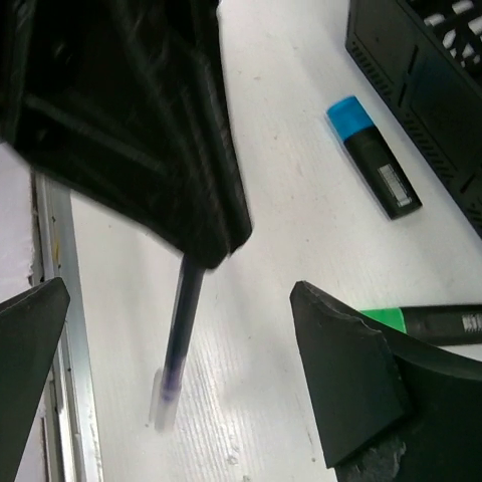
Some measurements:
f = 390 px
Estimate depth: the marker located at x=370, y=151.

The marker located at x=370, y=151 sits about 0.296 meters away.

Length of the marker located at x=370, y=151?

Somewhere around 0.104 meters.

